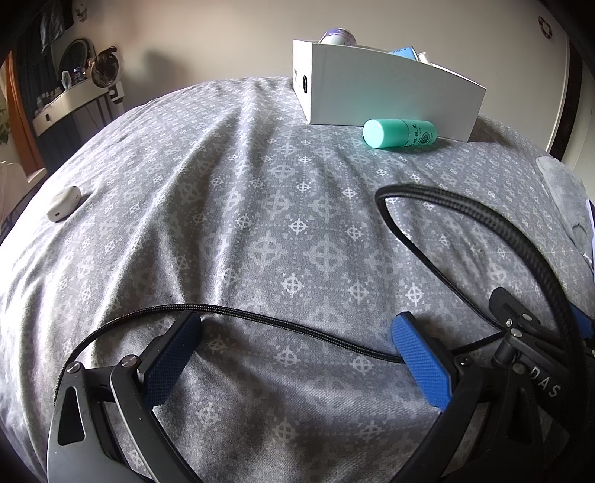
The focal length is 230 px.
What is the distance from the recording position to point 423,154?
22.4 centimetres

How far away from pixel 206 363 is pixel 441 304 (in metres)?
0.144

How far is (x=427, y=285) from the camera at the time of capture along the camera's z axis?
13.3cm

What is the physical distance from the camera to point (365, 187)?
0.597 ft

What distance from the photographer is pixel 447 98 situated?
0.208 m

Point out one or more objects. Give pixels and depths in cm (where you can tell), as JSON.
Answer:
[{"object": "small white rounded case", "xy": [63, 203]}, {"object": "white cardboard box", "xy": [387, 89], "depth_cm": 20.9}, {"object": "thicker black cable", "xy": [483, 219]}, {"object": "thin black woven cable", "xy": [298, 327]}]

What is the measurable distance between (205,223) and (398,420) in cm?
17.5

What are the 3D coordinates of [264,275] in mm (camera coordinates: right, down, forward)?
(-24, 17, 134)

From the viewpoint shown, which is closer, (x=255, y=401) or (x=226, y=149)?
(x=255, y=401)

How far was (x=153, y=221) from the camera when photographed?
0.488 feet

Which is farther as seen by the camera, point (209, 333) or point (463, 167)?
point (463, 167)

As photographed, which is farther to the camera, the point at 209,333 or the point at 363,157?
the point at 363,157

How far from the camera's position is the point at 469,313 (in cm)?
12.0

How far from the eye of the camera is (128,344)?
99 mm

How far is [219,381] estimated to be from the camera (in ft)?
0.319

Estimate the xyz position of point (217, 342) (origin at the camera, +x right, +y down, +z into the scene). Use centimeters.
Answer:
(-4.7, 5.2, 11.0)

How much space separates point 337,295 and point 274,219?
0.067 m

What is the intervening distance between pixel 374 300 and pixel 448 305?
5.3cm
